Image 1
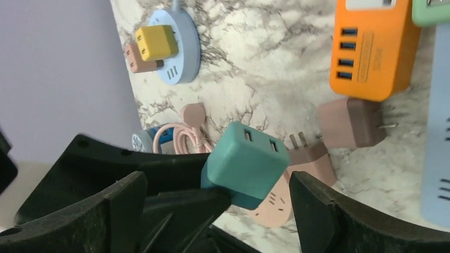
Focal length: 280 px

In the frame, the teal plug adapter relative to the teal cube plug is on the left.
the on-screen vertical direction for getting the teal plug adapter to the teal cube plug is up
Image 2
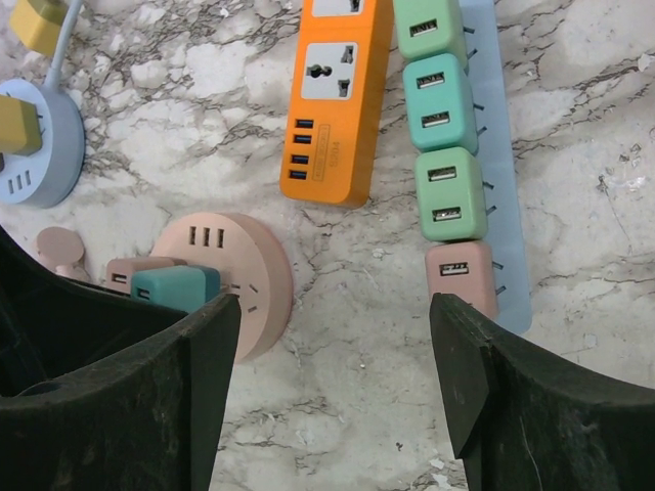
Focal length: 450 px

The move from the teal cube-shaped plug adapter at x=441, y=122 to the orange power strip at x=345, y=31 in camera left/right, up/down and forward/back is 4.4 cm left, 7.1 cm up and 6.2 cm forward.
